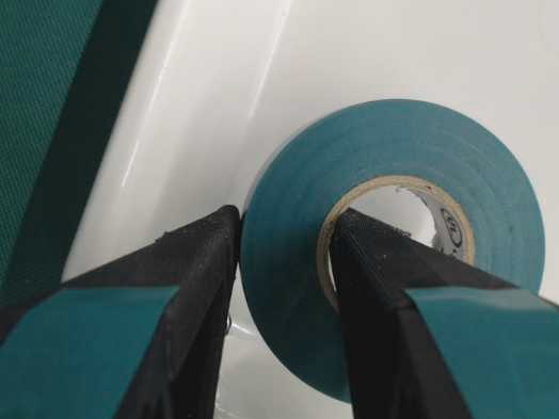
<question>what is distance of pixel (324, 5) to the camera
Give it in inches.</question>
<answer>about 8.4 inches</answer>
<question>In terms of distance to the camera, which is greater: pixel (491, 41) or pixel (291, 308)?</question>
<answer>pixel (491, 41)</answer>
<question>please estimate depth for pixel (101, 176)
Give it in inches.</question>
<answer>about 6.9 inches</answer>
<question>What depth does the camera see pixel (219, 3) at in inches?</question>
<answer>about 7.4 inches</answer>
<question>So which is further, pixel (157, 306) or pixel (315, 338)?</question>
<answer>pixel (315, 338)</answer>
